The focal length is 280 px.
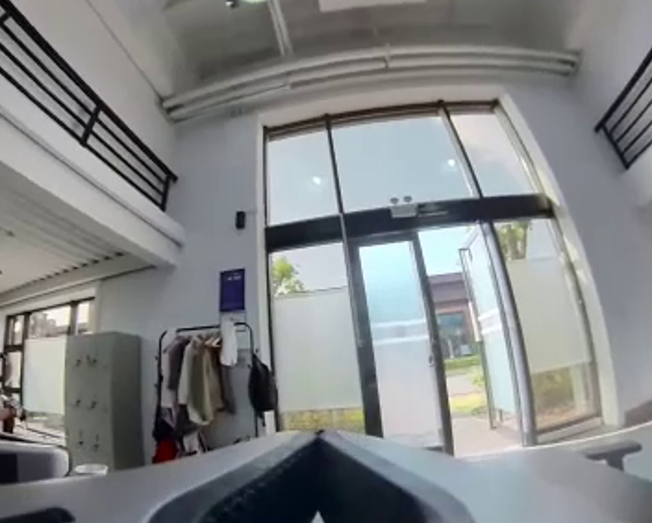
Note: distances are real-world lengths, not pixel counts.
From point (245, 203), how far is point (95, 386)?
102.85 inches

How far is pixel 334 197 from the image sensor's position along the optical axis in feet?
10.868

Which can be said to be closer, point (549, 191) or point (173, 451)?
point (173, 451)

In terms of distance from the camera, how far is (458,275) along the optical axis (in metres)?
2.912

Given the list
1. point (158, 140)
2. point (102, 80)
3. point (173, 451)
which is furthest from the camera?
point (158, 140)

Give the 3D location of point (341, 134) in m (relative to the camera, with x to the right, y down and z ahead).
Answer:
(0.216, -1.716, 3.661)

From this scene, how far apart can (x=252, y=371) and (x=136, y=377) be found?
1562 mm

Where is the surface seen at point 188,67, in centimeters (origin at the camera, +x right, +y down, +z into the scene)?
(-213.3, -312.5, 375.8)

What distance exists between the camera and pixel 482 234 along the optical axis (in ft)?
9.499

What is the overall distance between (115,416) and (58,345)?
233.5cm

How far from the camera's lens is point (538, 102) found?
10.035 feet

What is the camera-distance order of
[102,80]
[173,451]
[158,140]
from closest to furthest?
[173,451] < [102,80] < [158,140]

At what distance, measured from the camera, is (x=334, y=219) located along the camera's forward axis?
317.7cm

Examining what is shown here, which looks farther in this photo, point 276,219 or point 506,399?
point 276,219

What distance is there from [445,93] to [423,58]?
1.833 ft

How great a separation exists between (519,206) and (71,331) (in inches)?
249.37

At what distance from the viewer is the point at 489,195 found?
302.6cm

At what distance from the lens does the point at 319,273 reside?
3.033 metres

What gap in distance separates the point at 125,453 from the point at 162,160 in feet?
11.396

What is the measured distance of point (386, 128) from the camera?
359.5 cm

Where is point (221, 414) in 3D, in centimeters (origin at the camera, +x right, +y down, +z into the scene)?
(-100.0, 144.1, 231.0)

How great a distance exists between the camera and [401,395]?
2.450 m
